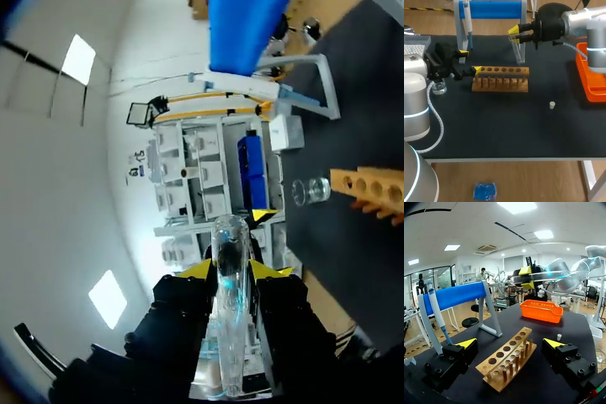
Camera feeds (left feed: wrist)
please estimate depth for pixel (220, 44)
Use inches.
6 in.
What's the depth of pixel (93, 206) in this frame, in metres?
2.04 m.
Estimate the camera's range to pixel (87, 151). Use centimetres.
191 cm.
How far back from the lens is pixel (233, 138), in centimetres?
222 cm.
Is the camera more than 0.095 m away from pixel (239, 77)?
Yep.
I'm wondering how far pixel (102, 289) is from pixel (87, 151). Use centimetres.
173 cm.
